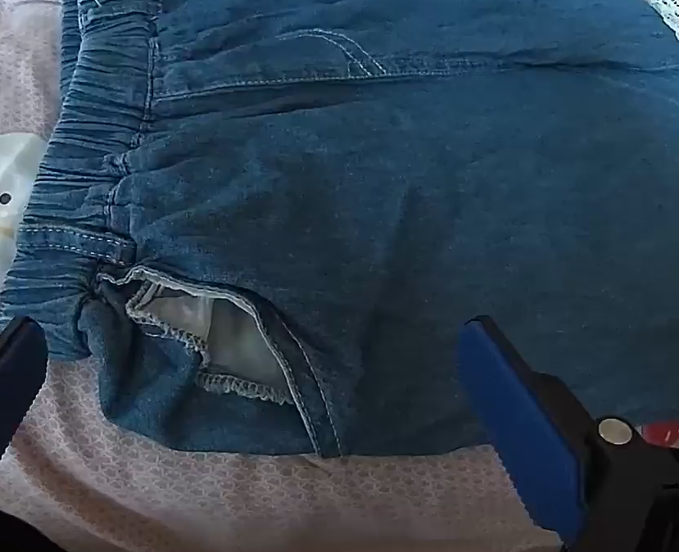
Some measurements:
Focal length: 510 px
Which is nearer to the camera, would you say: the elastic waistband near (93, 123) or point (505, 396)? point (505, 396)
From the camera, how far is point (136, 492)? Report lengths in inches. about 6.0 in
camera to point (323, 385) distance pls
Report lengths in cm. about 15.7 cm
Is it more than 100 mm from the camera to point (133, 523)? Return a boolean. true
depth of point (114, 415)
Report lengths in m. about 0.145 m
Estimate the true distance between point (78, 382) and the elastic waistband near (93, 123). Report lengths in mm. about 98 mm
